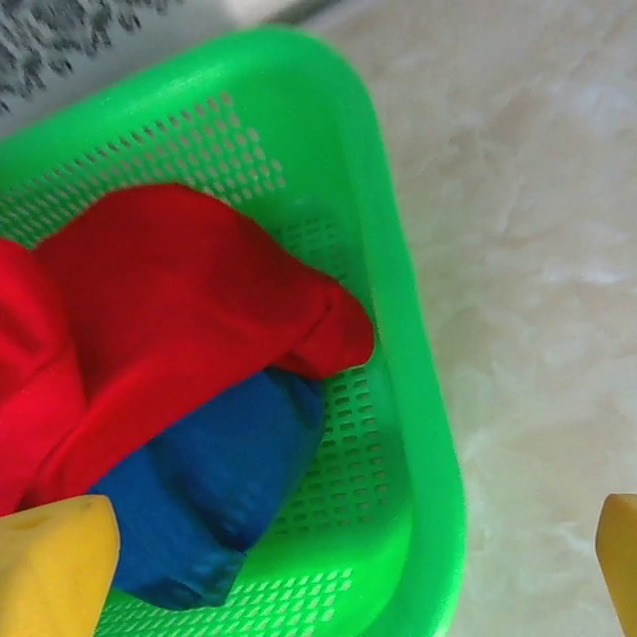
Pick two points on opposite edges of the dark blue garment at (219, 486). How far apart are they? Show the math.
Actual span ~ 6.3 cm
Opposite edges: (149, 442), (272, 520)
Apparent span = sqrt((272 - 149)**2 + (520 - 442)**2) = 146 px
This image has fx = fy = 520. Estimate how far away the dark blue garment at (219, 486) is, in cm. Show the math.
Depth = focal length * actual span / apparent span = 520 * 6.3 / 146 = 22.4 cm
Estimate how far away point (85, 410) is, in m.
0.211
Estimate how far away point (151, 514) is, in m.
0.214
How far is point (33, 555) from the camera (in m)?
0.071
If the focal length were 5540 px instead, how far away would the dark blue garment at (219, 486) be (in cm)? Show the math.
Depth = focal length * actual span / apparent span = 5540 * 6.3 / 146 = 239.1 cm
